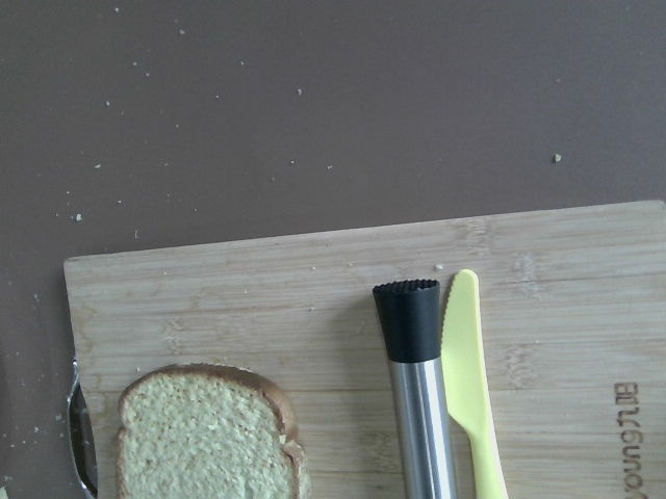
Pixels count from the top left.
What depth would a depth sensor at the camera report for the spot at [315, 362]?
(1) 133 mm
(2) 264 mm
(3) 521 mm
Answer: 2
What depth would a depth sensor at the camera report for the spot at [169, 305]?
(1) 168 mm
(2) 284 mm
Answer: 2
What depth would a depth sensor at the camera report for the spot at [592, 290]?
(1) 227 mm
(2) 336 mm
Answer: 1
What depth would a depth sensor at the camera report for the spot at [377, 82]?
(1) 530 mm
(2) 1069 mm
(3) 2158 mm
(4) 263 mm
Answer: 4
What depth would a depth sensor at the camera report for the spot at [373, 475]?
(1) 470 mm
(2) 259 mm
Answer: 2
